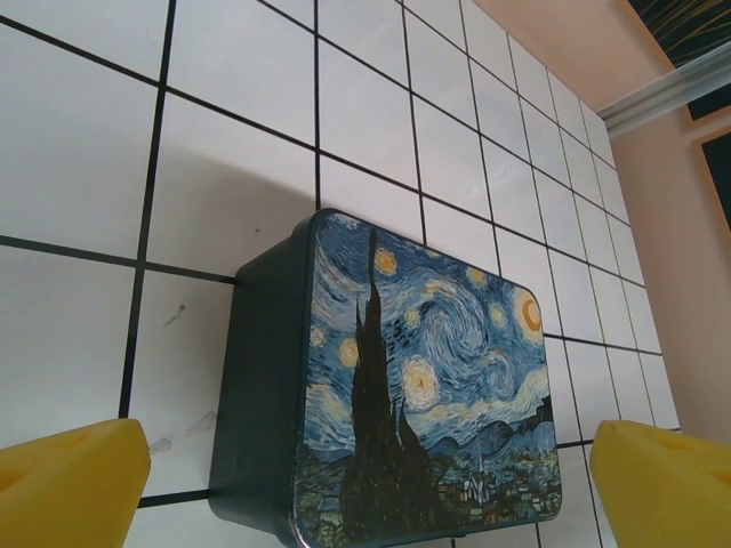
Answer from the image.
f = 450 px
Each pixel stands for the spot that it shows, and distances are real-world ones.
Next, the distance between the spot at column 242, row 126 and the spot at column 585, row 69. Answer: Roughly 645 millimeters.
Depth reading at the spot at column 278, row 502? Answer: Roughly 149 millimeters.
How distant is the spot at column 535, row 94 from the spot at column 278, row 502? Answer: Roughly 592 millimeters.
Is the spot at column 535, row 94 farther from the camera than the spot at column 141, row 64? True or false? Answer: True.
